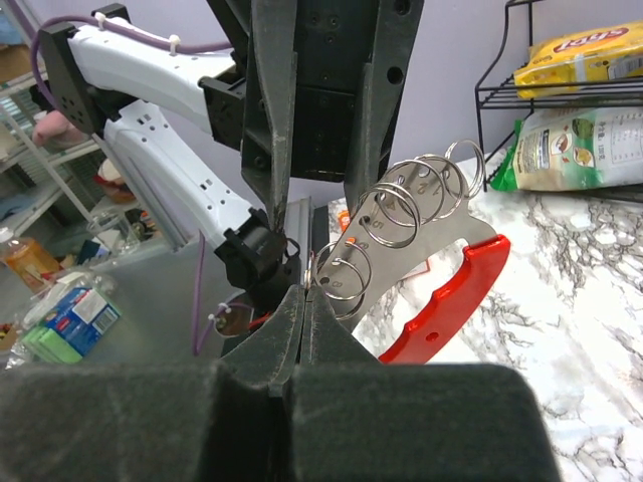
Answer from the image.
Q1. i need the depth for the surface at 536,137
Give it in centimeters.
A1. about 54.8 cm

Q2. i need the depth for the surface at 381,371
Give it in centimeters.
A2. about 3.4 cm

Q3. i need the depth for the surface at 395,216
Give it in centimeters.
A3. about 14.8 cm

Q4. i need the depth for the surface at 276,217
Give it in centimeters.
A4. about 16.6 cm

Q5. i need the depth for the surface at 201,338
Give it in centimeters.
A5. about 58.8 cm

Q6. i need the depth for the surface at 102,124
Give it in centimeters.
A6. about 44.9 cm

